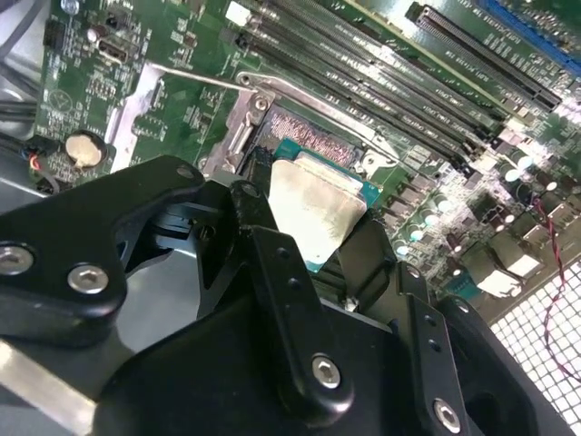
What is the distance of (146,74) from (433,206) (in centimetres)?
17.9

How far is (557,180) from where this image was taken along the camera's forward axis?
8.48 inches

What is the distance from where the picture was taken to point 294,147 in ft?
0.444

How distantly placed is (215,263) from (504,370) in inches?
3.24

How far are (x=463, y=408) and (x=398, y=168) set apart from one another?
16.2cm

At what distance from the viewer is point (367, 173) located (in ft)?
0.697

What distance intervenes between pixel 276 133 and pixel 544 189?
0.165 metres

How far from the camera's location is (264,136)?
0.200 m

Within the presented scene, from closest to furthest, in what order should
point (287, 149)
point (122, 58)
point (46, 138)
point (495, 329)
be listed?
point (287, 149) → point (122, 58) → point (46, 138) → point (495, 329)

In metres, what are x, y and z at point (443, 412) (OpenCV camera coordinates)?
(0.029, 0.037, 0.067)

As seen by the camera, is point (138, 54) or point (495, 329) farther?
point (495, 329)

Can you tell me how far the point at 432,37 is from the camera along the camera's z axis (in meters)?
0.172

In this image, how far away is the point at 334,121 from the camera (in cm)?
19.8

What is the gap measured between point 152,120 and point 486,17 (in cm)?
17.7

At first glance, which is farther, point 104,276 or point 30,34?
point 30,34

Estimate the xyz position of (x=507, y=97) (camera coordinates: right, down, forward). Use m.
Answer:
(0.115, -0.063, 0.188)

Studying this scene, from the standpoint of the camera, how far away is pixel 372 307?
11.5cm

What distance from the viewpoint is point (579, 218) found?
0.212 meters

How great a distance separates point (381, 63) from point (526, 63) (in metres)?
0.073

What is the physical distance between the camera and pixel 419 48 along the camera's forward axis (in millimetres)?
175

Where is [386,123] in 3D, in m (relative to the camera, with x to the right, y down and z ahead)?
(0.053, -0.051, 0.197)

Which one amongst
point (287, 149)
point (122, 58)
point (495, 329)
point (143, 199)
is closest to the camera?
point (143, 199)

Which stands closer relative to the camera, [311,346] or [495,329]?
[311,346]
